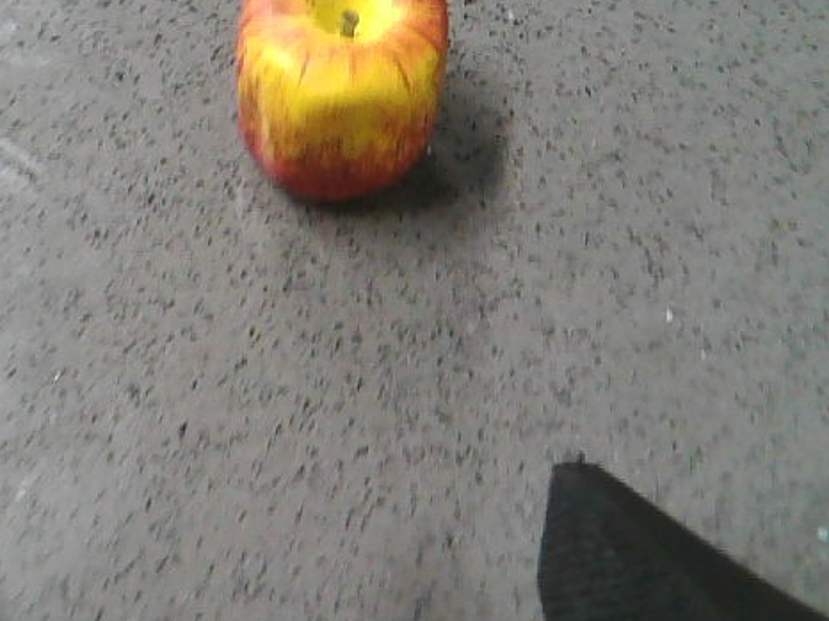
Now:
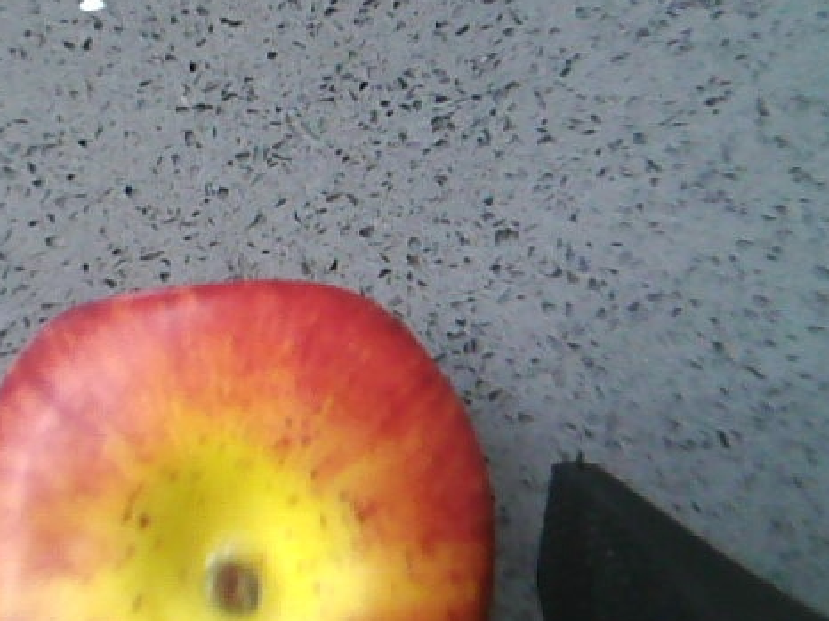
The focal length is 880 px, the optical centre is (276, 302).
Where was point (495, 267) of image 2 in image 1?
[465, 16]
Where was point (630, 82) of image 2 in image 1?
out of view
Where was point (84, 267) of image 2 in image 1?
hidden
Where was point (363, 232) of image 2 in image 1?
hidden
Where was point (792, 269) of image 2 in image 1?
[623, 14]
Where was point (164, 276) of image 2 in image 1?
hidden
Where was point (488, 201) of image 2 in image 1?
out of view
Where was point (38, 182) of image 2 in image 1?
out of view
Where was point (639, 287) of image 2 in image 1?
[541, 24]
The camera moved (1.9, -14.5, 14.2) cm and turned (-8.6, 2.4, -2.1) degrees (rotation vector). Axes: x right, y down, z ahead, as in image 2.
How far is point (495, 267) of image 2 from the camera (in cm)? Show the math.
Same point in image 1: (465, 16)
Lens distortion: small
With the camera's turn undone = (465, 16) rotated by (8.6, -2.4, 2.1) degrees = (451, -128)
Disparity in y = -128 − 267 = -395 px
Pixels from centre = -128 − 302 = -430 px
Depth = (focal length × move down − pixels from centre × move ahead) / disparity = (880 × (-14.5) − (-430) × 14.2) / (-395) = (-12760 − (-6106)) / (-395) = -6654 / (-395) = 16.8 cm
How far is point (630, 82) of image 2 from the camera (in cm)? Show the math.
Same point in image 1: out of view, so can't triangulate
Depth by eye ≈ 17.9 cm
